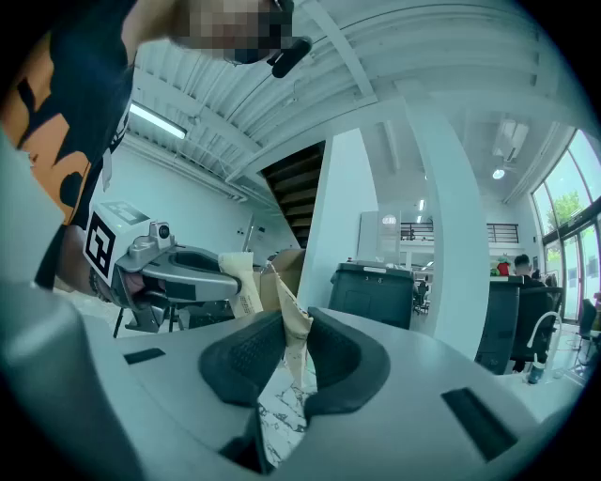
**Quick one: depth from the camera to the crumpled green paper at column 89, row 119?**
no crumpled green paper visible

